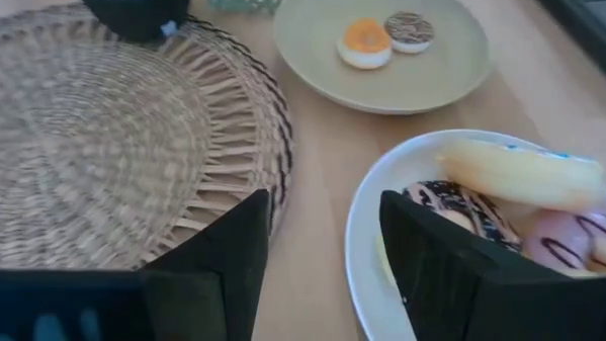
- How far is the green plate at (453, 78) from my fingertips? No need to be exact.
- About 10 inches from the green plate.
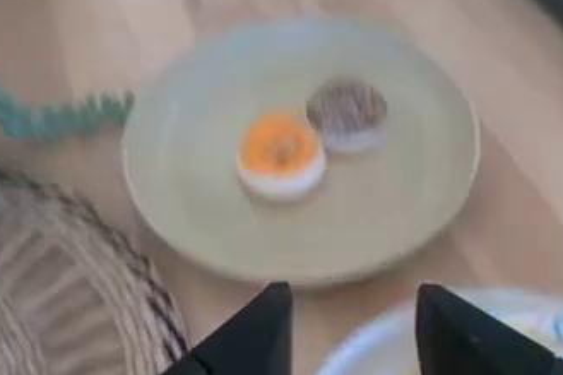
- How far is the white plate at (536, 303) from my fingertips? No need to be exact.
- About 7 inches from the white plate at (536, 303).
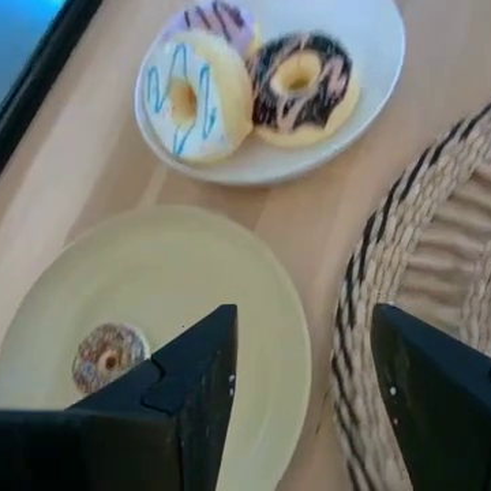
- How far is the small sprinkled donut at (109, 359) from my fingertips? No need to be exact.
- About 7 inches from the small sprinkled donut at (109, 359).
